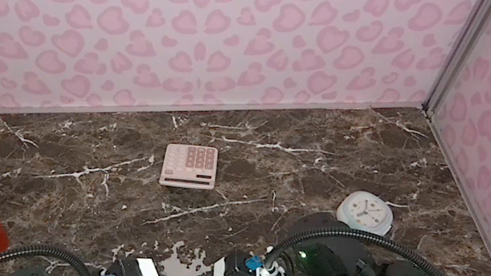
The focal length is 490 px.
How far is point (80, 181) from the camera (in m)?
1.10
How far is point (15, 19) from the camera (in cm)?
107.6
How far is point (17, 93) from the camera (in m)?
1.24
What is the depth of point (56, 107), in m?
1.27
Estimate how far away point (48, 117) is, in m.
1.23
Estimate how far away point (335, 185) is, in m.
1.08
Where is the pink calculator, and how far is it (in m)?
(188, 166), 1.093 m
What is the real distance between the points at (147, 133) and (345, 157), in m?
0.47
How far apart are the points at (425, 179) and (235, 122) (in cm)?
44.9
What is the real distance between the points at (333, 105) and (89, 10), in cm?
65.2
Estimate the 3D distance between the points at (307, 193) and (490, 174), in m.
0.40
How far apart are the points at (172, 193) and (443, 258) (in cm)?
56.3
